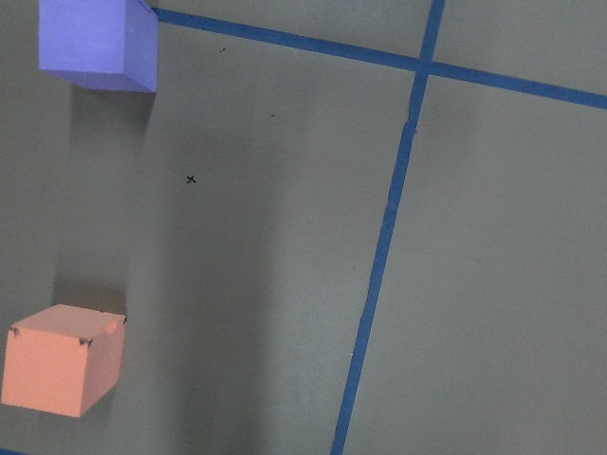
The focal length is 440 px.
| point x=527, y=376 depth estimate (m) | 0.369 |
| point x=229, y=274 camera distance (m) | 0.368 |
| depth of point x=247, y=43 (m) | 0.351 |
| point x=240, y=375 depth from viewpoint (m) | 0.376 |
| distance camera to point x=390, y=296 (m) | 0.366 |
